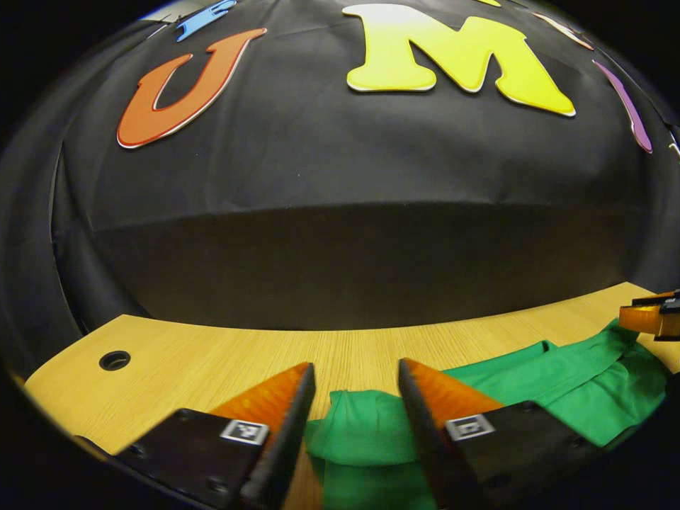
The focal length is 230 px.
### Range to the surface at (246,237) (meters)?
0.228

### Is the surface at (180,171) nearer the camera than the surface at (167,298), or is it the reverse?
surface at (180,171)

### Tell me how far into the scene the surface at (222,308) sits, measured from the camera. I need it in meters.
0.263

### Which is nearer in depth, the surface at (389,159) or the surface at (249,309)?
surface at (389,159)

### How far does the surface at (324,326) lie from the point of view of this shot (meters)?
0.262

